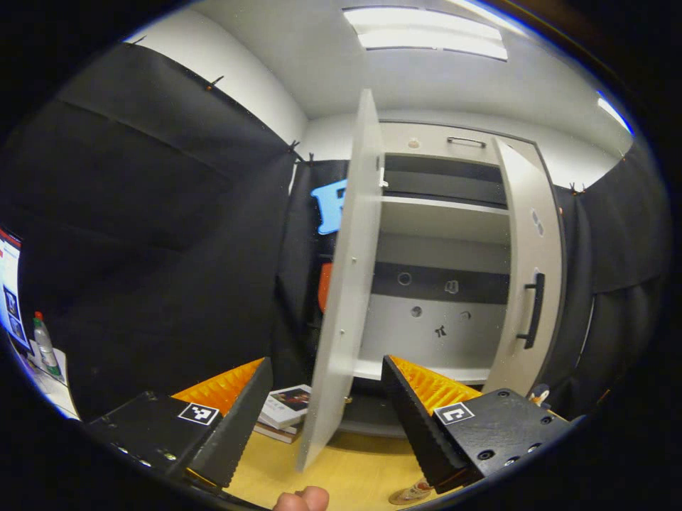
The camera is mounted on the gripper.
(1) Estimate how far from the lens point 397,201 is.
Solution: 490 millimeters
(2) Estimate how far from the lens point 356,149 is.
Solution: 264 millimeters
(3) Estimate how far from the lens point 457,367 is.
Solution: 480 millimeters
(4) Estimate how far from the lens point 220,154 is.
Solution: 741 millimeters
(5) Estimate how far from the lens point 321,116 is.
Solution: 2087 millimeters
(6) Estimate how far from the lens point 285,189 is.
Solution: 1141 millimeters
